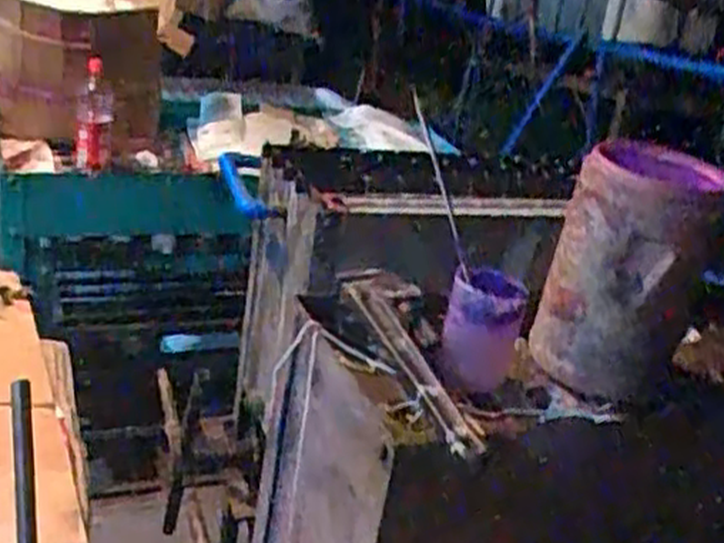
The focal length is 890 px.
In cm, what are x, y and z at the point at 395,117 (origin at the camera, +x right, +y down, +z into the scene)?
(9.7, -44.6, 256.6)

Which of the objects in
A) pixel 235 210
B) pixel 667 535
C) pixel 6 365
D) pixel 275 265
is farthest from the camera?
pixel 235 210

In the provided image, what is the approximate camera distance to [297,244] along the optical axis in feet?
4.53

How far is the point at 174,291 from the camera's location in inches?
77.60

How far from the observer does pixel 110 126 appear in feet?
5.92

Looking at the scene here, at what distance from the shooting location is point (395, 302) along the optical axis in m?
0.81

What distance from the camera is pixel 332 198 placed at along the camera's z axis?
133.0cm

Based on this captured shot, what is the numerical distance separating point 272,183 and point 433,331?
678mm

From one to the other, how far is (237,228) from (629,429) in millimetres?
1069

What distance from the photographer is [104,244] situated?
6.205 feet

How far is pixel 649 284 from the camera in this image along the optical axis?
782 mm

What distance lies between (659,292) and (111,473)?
150.8 cm

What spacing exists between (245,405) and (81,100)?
0.72m

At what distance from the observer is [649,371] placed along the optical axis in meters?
0.83

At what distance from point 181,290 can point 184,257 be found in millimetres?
125

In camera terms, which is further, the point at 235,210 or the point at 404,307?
the point at 235,210

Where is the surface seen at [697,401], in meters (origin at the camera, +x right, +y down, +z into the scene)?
(0.326, 0.126, 0.855)

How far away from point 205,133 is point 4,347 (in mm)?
1247

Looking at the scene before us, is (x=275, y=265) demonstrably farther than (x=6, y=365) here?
Yes

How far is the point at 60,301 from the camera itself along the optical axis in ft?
6.83

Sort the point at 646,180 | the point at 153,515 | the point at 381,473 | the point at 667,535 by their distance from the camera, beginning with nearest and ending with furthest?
the point at 381,473 < the point at 646,180 < the point at 667,535 < the point at 153,515

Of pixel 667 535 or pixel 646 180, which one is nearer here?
pixel 646 180

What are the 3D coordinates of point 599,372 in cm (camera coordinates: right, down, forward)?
(22.0, 9.4, 81.8)
